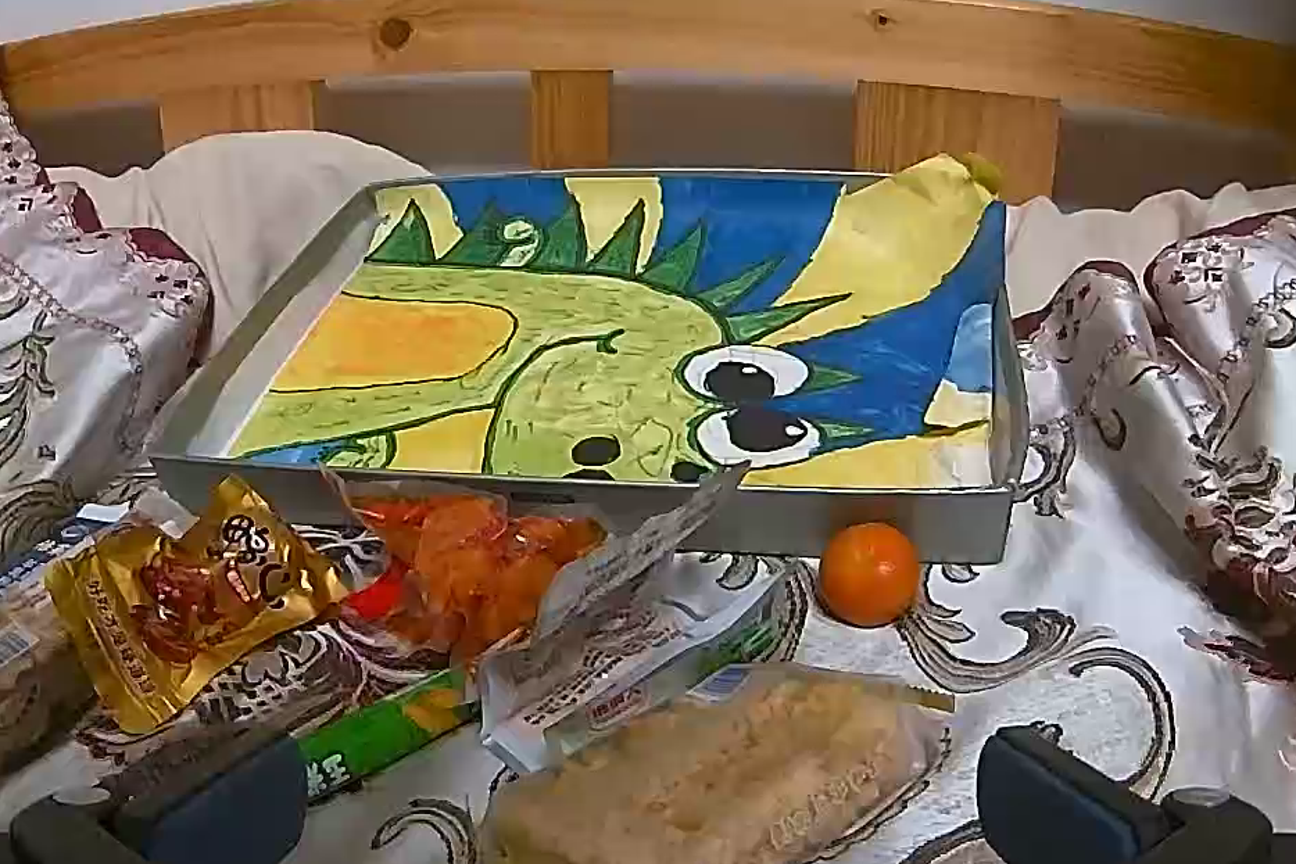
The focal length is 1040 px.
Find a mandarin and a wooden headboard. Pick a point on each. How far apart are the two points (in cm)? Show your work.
Mandarin: at (870, 574), depth: about 33.2 cm
Wooden headboard: at (701, 31), depth: about 54.5 cm
Gap across the image: about 28.8 cm
Depth gap = 54.5 - 33.2 = 21.3 cm
Distance = sqrt(gap across the image^2 + depth gap^2) = sqrt(28.8^2 + 21.3^2) = 35.8 cm
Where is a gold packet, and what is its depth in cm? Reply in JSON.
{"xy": [188, 599], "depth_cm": 32.8}
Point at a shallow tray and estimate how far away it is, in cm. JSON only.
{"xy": [1006, 419], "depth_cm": 37.8}
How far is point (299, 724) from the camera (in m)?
0.312
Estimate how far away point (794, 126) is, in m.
0.576
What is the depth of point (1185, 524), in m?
0.310
